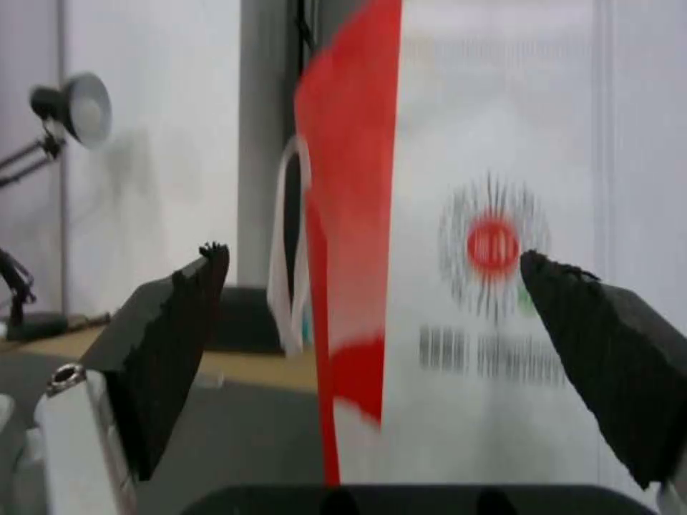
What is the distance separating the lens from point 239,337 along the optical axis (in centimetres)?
72.2

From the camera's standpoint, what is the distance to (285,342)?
739 mm

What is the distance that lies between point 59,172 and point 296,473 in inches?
39.31

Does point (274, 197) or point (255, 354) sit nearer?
point (255, 354)

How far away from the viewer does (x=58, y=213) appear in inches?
37.89

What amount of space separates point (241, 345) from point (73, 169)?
703 mm

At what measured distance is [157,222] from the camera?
932 mm

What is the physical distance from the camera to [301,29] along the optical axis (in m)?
0.920

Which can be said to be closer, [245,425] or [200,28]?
[245,425]

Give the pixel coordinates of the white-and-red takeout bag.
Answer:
(459, 236)

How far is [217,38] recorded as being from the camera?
868 mm

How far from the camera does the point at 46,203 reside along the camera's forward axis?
96.2 centimetres

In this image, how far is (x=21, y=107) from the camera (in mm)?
953

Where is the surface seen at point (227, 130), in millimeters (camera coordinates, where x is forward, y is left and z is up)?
(875, 298, 244)

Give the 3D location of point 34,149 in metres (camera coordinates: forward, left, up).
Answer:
(0.792, 0.714, 0.191)

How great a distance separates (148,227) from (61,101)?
0.284 m

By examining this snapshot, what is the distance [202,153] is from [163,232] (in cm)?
19.5
